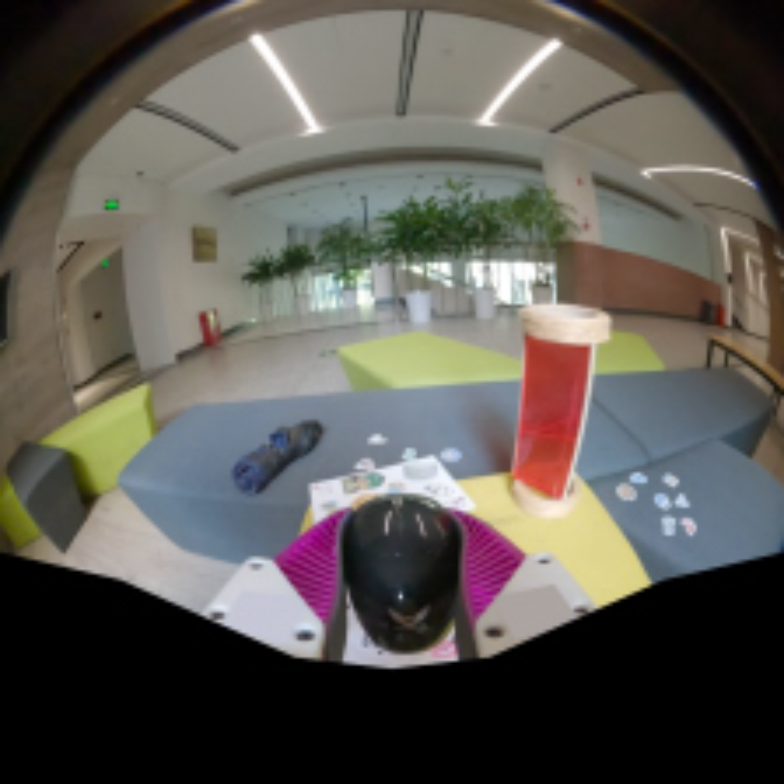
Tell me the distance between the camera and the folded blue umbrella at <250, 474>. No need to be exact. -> 50 centimetres
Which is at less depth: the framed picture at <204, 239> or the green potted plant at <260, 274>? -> the framed picture
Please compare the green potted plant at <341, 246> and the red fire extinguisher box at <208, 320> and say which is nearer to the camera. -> the red fire extinguisher box
